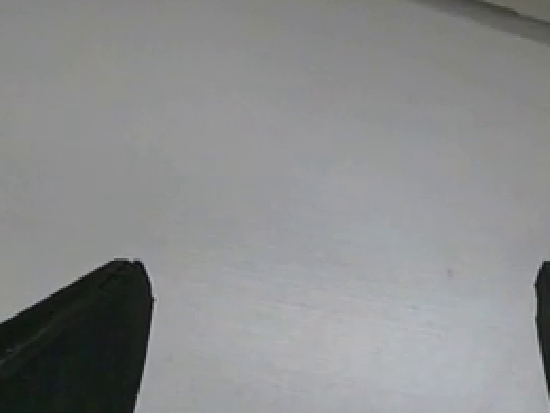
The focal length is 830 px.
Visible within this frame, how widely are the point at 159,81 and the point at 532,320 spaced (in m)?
0.310

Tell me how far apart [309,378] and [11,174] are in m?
0.224

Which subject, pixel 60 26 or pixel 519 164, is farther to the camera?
pixel 519 164

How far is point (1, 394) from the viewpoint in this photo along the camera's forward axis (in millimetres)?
96

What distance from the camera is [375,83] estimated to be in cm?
60.7

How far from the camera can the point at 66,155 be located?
0.540 metres

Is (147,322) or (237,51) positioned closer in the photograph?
(147,322)

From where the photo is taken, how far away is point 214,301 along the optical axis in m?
0.535

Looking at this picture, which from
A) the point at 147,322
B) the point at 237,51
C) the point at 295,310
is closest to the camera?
the point at 147,322

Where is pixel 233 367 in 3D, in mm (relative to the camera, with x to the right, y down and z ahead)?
(-24, 100, 526)

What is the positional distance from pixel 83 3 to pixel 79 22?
1.5 cm

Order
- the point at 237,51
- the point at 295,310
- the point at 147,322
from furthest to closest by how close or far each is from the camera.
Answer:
the point at 237,51 > the point at 295,310 > the point at 147,322

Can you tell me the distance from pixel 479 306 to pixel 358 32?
0.722 ft

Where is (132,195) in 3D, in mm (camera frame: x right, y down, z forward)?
(-89, -7, 542)

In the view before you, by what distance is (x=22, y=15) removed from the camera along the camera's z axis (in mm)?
560

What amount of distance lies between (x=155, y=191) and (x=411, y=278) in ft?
0.598

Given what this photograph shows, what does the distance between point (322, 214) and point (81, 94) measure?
0.580ft

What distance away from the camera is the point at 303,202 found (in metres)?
0.568

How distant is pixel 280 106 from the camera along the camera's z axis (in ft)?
1.916

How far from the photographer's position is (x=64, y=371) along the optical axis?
114 millimetres

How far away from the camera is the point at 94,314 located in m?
0.126

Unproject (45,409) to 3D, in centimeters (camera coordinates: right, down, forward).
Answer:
(-2.8, 2.5, 10.8)

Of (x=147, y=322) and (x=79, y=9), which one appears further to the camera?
(x=79, y=9)
